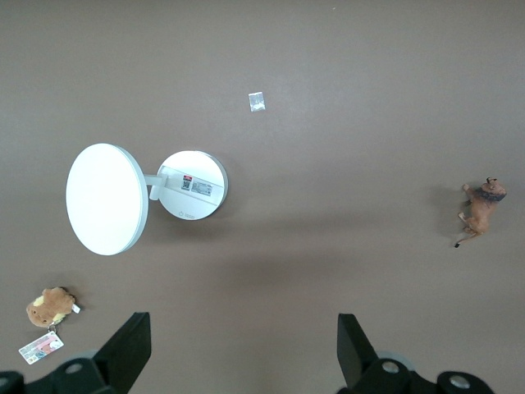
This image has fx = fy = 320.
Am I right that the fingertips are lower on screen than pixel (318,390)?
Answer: No
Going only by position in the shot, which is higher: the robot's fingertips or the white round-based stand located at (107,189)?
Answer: The white round-based stand located at (107,189)
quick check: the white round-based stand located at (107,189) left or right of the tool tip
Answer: Left
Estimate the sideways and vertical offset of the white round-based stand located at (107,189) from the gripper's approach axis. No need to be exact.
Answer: Left 16 cm; up 6 cm
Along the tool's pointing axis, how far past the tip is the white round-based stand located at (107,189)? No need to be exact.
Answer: 17 cm
